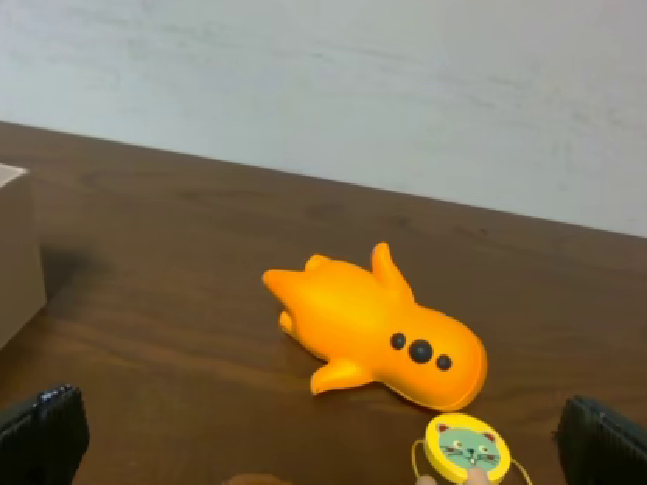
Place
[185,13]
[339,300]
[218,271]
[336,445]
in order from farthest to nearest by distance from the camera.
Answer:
[185,13]
[218,271]
[339,300]
[336,445]

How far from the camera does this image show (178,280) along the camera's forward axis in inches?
15.78

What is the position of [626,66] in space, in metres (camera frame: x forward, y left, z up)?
(0.546, -0.327, 0.191)

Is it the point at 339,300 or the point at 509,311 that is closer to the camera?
the point at 339,300

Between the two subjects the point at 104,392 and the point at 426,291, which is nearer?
the point at 104,392

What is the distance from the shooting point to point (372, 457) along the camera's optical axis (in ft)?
0.95

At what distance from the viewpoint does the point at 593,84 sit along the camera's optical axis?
558mm

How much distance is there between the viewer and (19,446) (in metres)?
0.08

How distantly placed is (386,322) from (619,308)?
0.30m

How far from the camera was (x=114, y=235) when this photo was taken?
44.0 centimetres

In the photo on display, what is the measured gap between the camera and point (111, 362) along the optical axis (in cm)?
31.7

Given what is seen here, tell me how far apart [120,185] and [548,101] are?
47.5 centimetres

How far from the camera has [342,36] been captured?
0.54 metres

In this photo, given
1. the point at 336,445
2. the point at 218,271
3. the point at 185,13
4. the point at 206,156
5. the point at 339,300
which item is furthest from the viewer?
the point at 206,156

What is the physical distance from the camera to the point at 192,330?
0.35m

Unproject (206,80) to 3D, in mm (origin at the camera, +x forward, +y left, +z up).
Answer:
(572, 133, 185)

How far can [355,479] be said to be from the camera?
0.908 feet

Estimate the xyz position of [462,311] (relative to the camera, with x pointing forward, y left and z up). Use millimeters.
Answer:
(432, -119, -59)

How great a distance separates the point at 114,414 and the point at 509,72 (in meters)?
0.51

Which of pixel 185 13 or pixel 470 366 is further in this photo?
pixel 185 13

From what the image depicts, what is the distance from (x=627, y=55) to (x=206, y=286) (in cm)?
50.1

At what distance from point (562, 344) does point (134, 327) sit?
1.099ft
